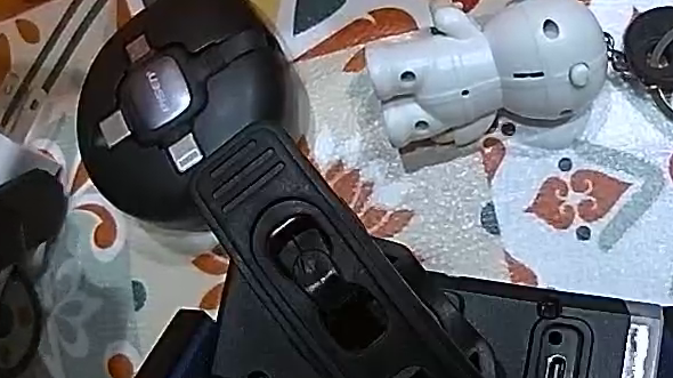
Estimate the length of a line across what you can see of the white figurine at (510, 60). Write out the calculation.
Physical size ≈ 4.9 cm
Endpoints: (375, 92), (604, 39)
Size in pixels = √((604 - 375)² + (92 - 39)²) = 235 px
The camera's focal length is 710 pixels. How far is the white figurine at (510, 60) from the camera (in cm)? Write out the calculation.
Depth = focal length × physical size / size in pixels = 710 × 4.9 / 235 = 14.8 cm
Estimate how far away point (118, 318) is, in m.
0.161
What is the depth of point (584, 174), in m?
0.157
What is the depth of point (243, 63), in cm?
14.9
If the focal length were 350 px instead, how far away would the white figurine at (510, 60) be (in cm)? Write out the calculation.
Depth = focal length × physical size / size in pixels = 350 × 4.9 / 235 = 7.3 cm
